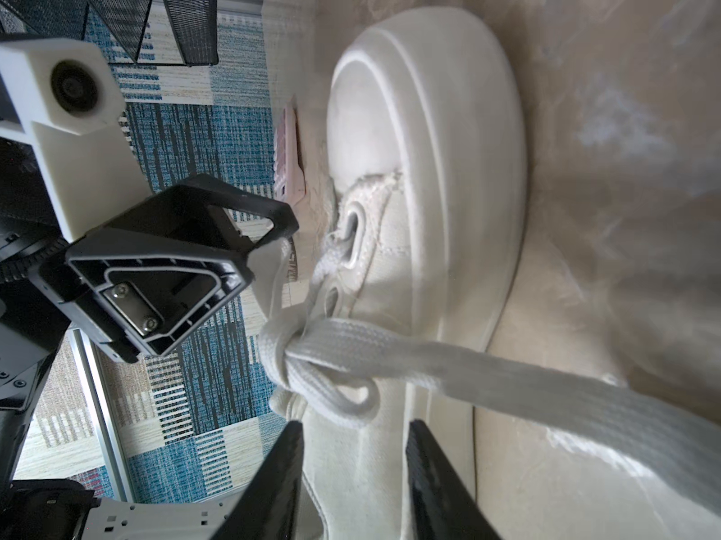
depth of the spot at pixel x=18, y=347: 19 centimetres
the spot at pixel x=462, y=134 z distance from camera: 9 centimetres
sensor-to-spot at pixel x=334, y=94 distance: 12 centimetres
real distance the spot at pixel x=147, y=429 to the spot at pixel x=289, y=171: 66 centimetres
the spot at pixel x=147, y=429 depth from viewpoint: 67 centimetres
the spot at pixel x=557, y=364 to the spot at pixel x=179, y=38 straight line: 48 centimetres
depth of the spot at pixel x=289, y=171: 37 centimetres
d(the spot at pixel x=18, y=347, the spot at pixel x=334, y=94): 25 centimetres
